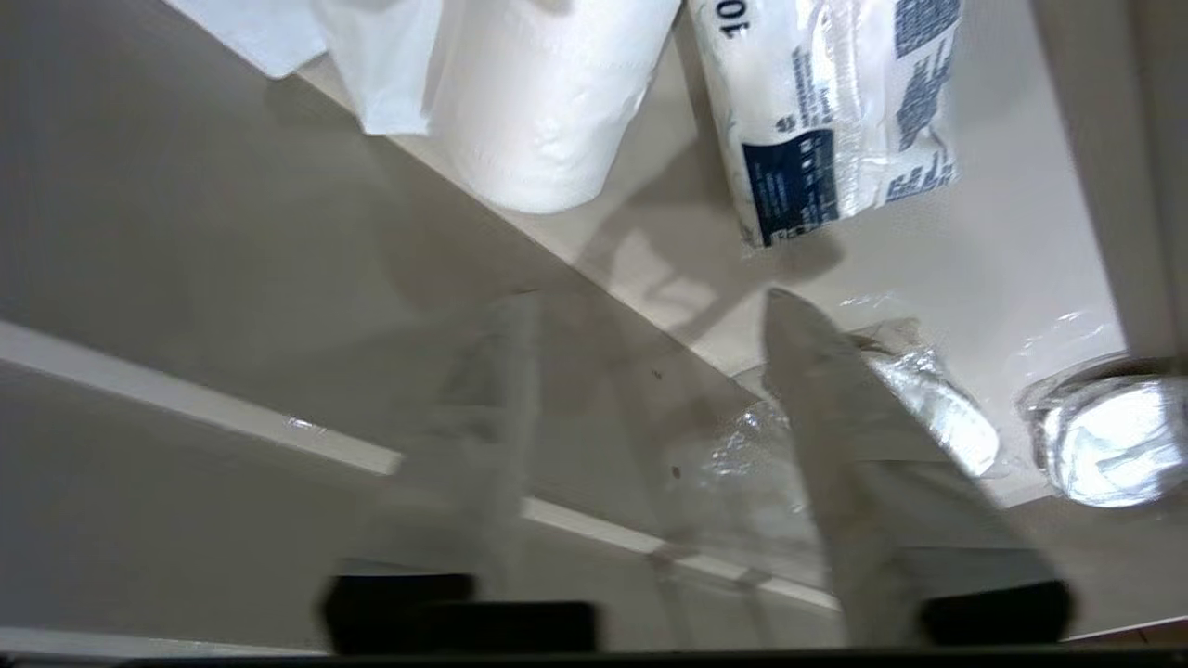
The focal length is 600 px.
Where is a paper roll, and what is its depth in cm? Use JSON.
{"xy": [550, 63], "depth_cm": 20.0}
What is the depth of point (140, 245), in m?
0.165
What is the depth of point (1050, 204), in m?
0.340
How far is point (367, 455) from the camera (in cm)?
19.2
